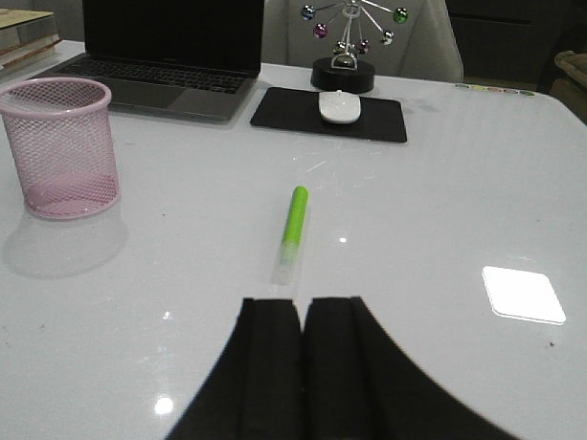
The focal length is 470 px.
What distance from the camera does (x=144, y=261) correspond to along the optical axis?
1.236 ft

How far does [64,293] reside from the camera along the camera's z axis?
342 millimetres

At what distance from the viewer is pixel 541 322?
1.160 feet

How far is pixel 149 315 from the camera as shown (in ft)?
1.084

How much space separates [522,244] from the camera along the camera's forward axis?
1.432ft

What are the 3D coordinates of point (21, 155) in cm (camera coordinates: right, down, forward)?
(-21.7, -5.2, 37.9)

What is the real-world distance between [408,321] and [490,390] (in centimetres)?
6.8

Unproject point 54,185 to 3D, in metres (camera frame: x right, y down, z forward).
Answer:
(-0.198, -0.029, 0.393)

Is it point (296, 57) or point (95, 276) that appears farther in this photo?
point (296, 57)

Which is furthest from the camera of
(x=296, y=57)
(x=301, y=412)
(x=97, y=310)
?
(x=296, y=57)

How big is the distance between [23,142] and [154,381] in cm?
21.8

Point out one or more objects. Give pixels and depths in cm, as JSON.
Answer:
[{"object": "green marker", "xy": [290, 231], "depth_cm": 40.7}, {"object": "pink holder", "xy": [57, 144], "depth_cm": 37.4}]

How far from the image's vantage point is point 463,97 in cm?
78.5

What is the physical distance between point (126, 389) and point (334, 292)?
0.524 feet

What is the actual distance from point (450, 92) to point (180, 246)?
1.942 ft

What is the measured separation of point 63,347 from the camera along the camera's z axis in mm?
303

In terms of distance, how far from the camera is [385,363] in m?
0.090

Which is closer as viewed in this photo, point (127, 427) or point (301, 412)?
point (301, 412)
